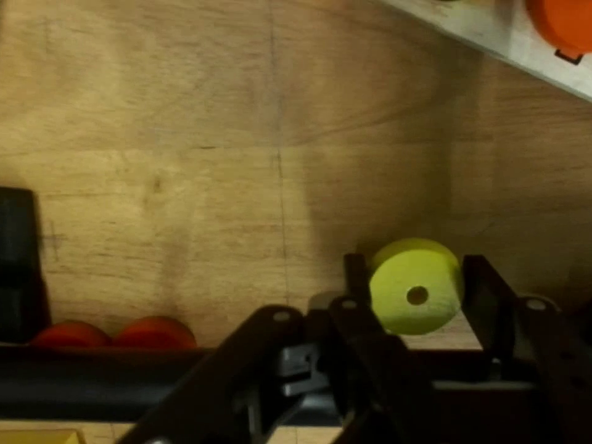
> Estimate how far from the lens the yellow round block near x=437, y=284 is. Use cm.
15.4
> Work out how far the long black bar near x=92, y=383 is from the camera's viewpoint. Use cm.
18.2
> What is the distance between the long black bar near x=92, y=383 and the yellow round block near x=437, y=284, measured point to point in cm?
13.6
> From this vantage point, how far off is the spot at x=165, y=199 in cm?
18.9
